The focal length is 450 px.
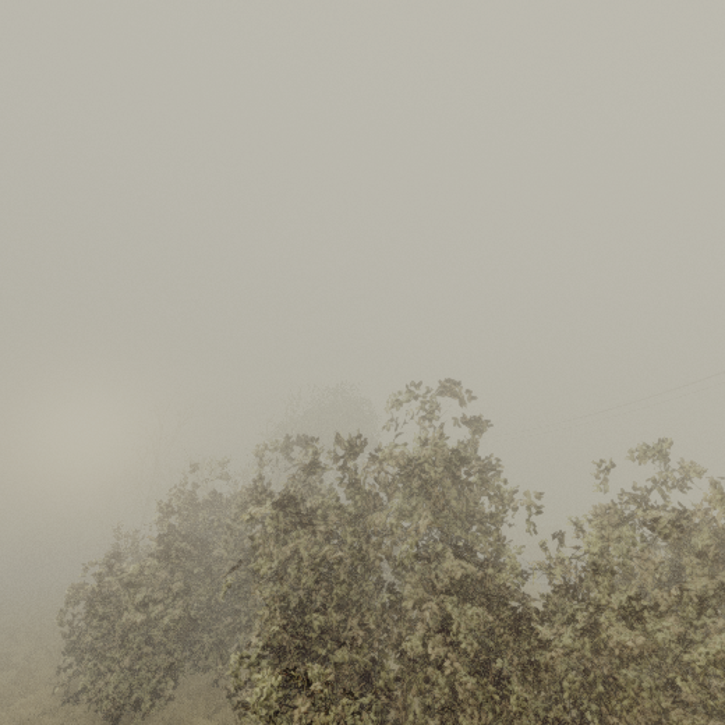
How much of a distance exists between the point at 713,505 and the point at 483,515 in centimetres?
391

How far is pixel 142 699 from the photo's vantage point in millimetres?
11385

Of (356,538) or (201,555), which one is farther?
(201,555)

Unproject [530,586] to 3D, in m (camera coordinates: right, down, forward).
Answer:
(8.81, 11.76, 24.19)

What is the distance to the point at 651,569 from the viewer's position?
21.6ft

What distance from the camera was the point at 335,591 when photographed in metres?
8.52

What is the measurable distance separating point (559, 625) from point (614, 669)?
0.85 m

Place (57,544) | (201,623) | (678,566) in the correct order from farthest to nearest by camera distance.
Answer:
1. (57,544)
2. (201,623)
3. (678,566)

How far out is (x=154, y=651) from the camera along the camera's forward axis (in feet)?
42.6

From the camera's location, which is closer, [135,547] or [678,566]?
[678,566]

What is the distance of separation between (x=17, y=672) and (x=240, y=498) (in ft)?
36.8

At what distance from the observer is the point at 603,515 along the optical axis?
28.2 ft

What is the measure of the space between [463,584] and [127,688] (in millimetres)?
8819

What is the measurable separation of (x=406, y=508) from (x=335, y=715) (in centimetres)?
332

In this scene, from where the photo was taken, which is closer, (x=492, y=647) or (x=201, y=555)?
(x=492, y=647)

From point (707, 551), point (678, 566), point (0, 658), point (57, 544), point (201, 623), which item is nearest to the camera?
point (707, 551)

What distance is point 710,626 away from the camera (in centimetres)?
619

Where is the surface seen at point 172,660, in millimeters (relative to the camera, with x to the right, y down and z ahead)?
(-4914, 7689, 11988)

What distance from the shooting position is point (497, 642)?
25.0 ft

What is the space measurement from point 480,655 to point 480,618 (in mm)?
717

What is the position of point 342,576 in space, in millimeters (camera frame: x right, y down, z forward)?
(-379, 4002, 8585)

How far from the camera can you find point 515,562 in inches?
320
